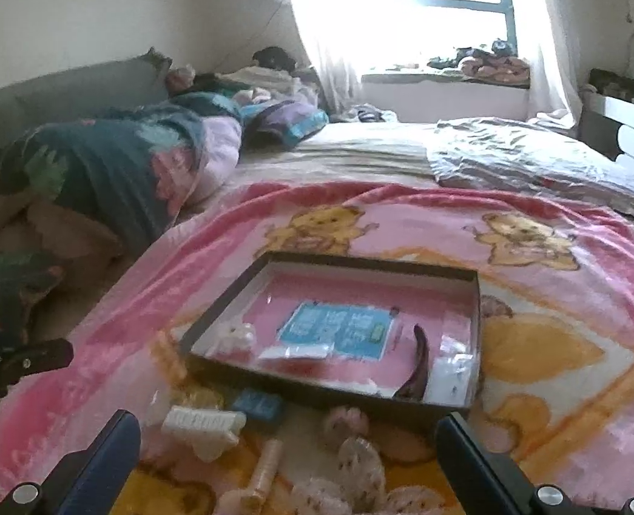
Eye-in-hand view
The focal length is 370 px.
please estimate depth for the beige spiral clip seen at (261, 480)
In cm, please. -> 24.6
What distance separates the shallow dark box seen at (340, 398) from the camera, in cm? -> 30.4
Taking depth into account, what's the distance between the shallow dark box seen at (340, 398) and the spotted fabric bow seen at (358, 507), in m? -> 0.102
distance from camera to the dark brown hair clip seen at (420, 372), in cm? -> 31.5
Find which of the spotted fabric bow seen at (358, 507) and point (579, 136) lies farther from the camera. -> point (579, 136)
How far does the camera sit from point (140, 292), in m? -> 0.567
